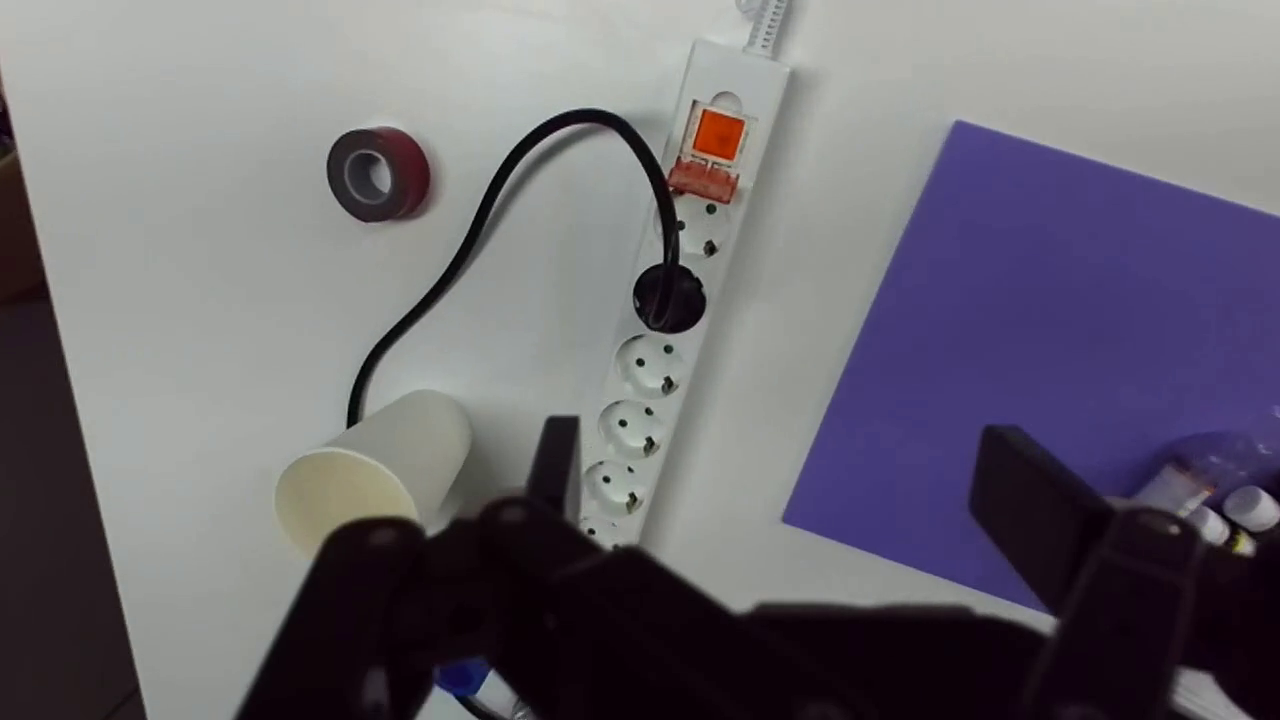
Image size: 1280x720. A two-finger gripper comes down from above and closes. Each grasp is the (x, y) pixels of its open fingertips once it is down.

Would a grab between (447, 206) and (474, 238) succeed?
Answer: No

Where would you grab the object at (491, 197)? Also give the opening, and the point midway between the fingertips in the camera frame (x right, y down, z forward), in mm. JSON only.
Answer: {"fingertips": [[544, 97], [559, 165]], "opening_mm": 36, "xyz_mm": [-50, -127, 401]}

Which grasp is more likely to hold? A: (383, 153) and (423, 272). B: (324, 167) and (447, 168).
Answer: B

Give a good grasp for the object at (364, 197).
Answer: [[364, 109], [406, 232]]

